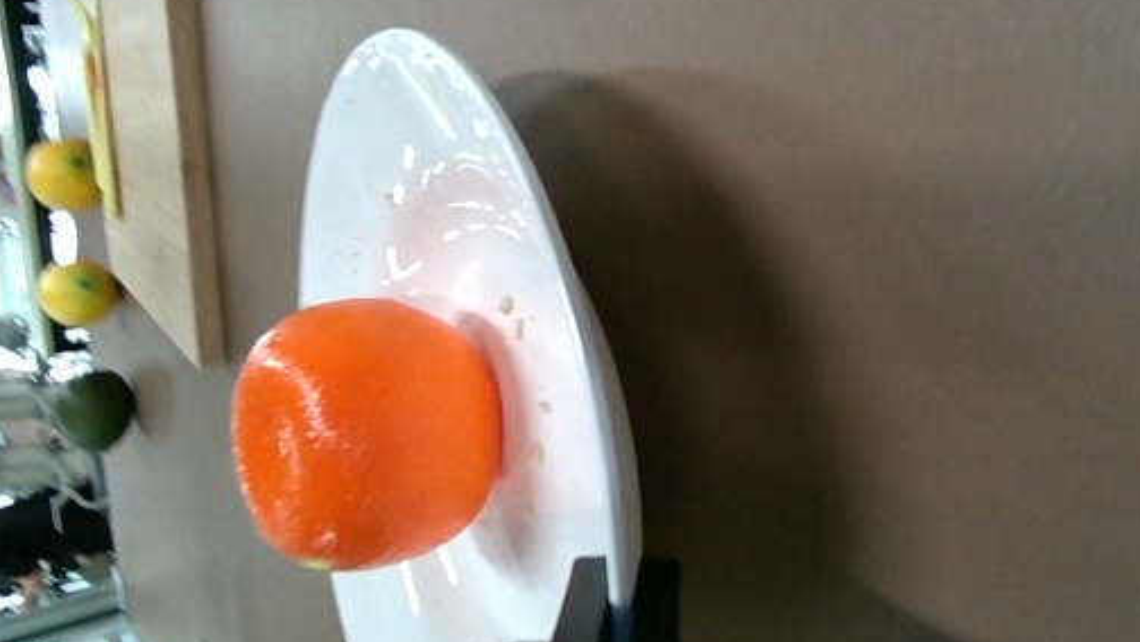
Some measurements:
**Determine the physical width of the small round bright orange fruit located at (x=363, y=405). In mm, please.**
66 millimeters

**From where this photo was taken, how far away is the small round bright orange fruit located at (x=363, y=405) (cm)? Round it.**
20 centimeters

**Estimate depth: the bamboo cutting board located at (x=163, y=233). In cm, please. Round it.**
56 centimeters

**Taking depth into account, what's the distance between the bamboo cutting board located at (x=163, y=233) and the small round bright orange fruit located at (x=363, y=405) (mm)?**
450 millimeters

